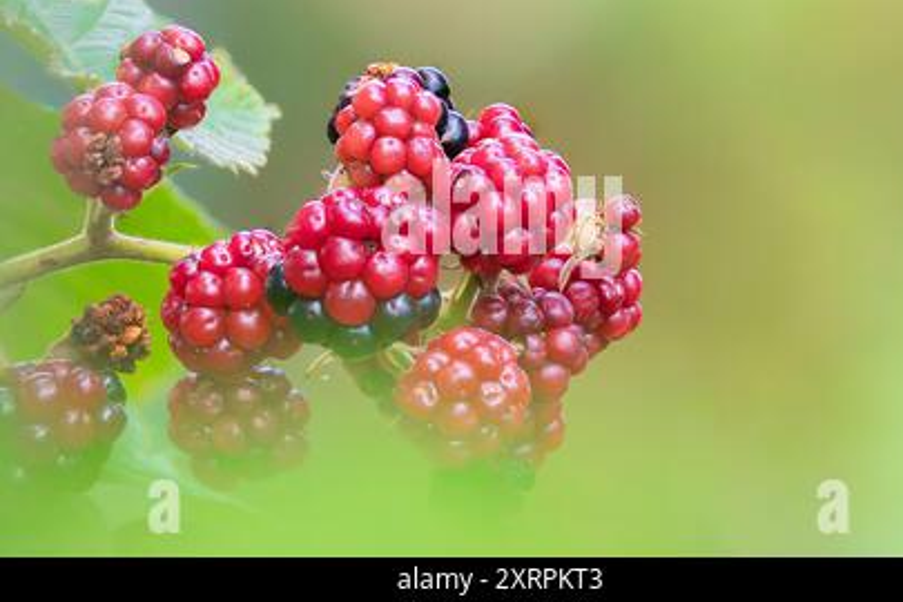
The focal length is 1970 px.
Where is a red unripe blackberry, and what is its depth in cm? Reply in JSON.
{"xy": [360, 270], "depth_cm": 18.0}
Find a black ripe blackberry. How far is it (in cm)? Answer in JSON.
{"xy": [422, 79], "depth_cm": 19.8}
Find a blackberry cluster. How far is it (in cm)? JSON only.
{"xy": [134, 119], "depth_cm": 19.4}
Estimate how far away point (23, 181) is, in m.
0.218
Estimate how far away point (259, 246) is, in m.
0.191
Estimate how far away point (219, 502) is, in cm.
20.4
